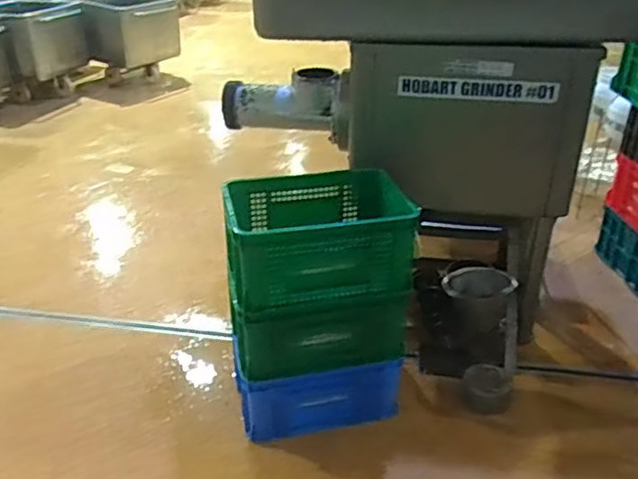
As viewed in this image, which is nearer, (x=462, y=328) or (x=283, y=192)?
(x=283, y=192)

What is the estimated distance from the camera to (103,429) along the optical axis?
188.8 cm

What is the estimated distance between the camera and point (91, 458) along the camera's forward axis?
1795 millimetres

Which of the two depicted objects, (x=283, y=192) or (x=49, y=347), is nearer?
(x=283, y=192)

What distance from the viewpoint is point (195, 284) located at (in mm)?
2624

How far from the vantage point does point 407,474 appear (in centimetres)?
175.0

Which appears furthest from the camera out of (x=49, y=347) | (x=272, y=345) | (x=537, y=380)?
(x=49, y=347)

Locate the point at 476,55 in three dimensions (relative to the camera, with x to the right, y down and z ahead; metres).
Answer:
(0.448, -0.525, 1.750)

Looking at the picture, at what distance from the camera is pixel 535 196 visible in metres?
1.951

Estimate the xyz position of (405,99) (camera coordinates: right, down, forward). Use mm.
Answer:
(264, -431, 1888)

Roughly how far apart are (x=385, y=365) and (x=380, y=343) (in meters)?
0.085

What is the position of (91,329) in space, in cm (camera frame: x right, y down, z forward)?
(-84.6, 33.3, 228.4)

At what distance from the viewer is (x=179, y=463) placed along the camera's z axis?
179.0 cm

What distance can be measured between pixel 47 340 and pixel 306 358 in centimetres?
103.7

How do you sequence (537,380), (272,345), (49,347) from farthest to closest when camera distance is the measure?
1. (49,347)
2. (537,380)
3. (272,345)

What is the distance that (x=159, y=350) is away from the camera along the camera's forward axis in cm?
223.5

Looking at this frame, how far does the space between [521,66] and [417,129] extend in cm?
37.6

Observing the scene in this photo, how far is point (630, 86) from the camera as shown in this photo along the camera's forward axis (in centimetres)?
215.8

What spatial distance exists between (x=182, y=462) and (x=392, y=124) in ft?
3.969

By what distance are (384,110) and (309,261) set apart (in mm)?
601

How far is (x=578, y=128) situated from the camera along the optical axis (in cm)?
176.3

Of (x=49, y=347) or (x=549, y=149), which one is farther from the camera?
(x=49, y=347)

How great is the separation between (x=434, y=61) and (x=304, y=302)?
0.794 meters
